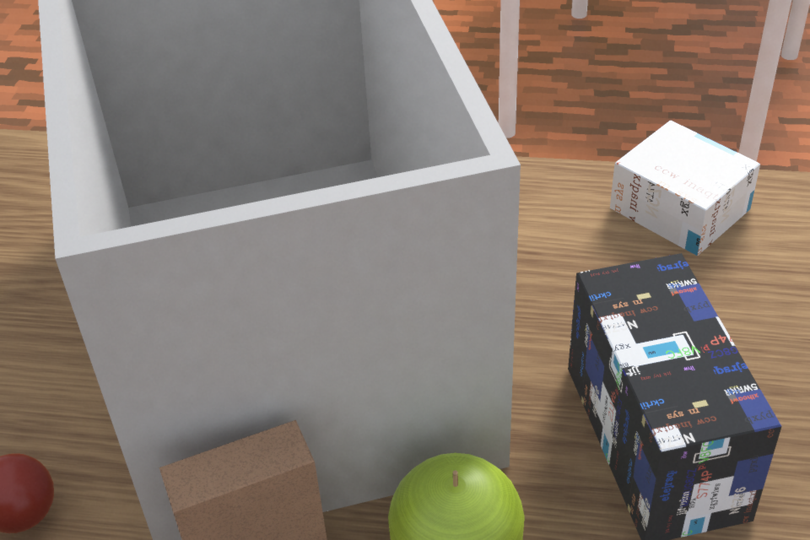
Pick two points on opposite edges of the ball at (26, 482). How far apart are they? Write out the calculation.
True size ≈ 3.9 cm
Opposite edges: (26, 529), (27, 456)
Apparent size = √((27 − 26)² + (529 − 456)²) = 73 px
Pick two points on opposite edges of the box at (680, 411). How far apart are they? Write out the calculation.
True size ≈ 15.2 cm
Opposite edges: (618, 265), (729, 525)
Apparent size = √((729 − 618)² + (525 − 265)²) = 283 px
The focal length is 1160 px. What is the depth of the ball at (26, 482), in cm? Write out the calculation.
Distance from the camera = focal length × true size / apparent size = 1160 × 3.9 / 73 = 62.0 cm
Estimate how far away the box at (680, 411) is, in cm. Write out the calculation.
Distance from the camera = focal length × true size / apparent size = 1160 × 15.2 / 283 = 62.3 cm
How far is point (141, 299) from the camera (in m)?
0.50
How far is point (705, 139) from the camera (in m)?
0.80
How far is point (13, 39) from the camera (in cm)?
215.1
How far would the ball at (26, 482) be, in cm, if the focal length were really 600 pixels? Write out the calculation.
Distance from the camera = focal length × true size / apparent size = 600 × 3.9 / 73 = 32.1 cm
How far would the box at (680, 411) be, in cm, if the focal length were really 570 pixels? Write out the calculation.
Distance from the camera = focal length × true size / apparent size = 570 × 15.2 / 283 = 30.6 cm
